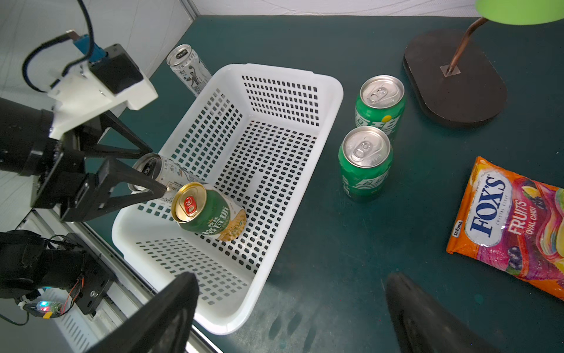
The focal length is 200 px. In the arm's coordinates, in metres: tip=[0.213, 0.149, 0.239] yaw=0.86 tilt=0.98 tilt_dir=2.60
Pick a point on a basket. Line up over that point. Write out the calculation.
Basket: pixel (247, 138)
Spot straight below the gripper: (327, 288)
Gap right in the picture ≈ -0.150 m
Gap up in the picture ≈ 0.275 m
Picture right, in the arm's axes = (cos(yaw), sin(yaw)) = (cos(0.86), sin(0.86)) = (0.652, 0.758)
Picture up, in the arm's axes = (-sin(yaw), cos(yaw)) = (-0.758, 0.652)
Move = gap right · picture right + gap up · picture up = -0.150 · (0.652, 0.758) + 0.275 · (-0.758, 0.652) = (-0.306, 0.066) m
Target = tip + move = (0.213, 0.149) + (-0.306, 0.066) = (-0.093, 0.215) m
Length of the move = √((-0.306)² + 0.066²) = 0.313 m
Already lined up (within 0.02 m)? 0.313 ≥ 0.02, so no
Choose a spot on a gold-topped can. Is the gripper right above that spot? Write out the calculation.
Gold-topped can: pixel (204, 212)
Spot straight below the gripper: (327, 288)
Gap right in the picture ≈ -0.146 m
Gap up in the picture ≈ 0.082 m
Picture right, in the arm's axes = (cos(yaw), sin(yaw)) = (cos(0.86), sin(0.86)) = (0.652, 0.758)
Picture up, in the arm's axes = (-sin(yaw), cos(yaw)) = (-0.758, 0.652)
Move = gap right · picture right + gap up · picture up = -0.146 · (0.652, 0.758) + 0.082 · (-0.758, 0.652) = (-0.157, -0.057) m
Target = tip + move = (0.213, 0.149) + (-0.157, -0.057) = (0.056, 0.092) m
Length of the move = √((-0.157)² + (-0.057)²) = 0.167 m
Lined up (within 0.02 m)? 0.167 ≥ 0.02, so no
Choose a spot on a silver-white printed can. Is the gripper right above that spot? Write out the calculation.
Silver-white printed can: pixel (185, 63)
Spot straight below the gripper: (327, 288)
Gap right in the picture ≈ -0.231 m
Gap up in the picture ≈ 0.360 m
Picture right, in the arm's axes = (cos(yaw), sin(yaw)) = (cos(0.86), sin(0.86)) = (0.652, 0.758)
Picture up, in the arm's axes = (-sin(yaw), cos(yaw)) = (-0.758, 0.652)
Move = gap right · picture right + gap up · picture up = -0.231 · (0.652, 0.758) + 0.360 · (-0.758, 0.652) = (-0.423, 0.060) m
Target = tip + move = (0.213, 0.149) + (-0.423, 0.060) = (-0.210, 0.209) m
Length of the move = √((-0.423)² + 0.060²) = 0.427 m
Lined up (within 0.02 m)? 0.427 ≥ 0.02, so no
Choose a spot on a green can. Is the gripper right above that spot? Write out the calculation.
Green can: pixel (365, 151)
Spot straight below the gripper: (327, 288)
Gap right in the picture ≈ 0.068 m
Gap up in the picture ≈ 0.139 m
Picture right, in the arm's axes = (cos(yaw), sin(yaw)) = (cos(0.86), sin(0.86)) = (0.652, 0.758)
Picture up, in the arm's axes = (-sin(yaw), cos(yaw)) = (-0.758, 0.652)
Move = gap right · picture right + gap up · picture up = 0.068 · (0.652, 0.758) + 0.139 · (-0.758, 0.652) = (-0.061, 0.142) m
Target = tip + move = (0.213, 0.149) + (-0.061, 0.142) = (0.152, 0.291) m
Length of the move = √((-0.061)² + 0.142²) = 0.155 m
Lined up (within 0.02 m)? 0.155 ≥ 0.02, so no
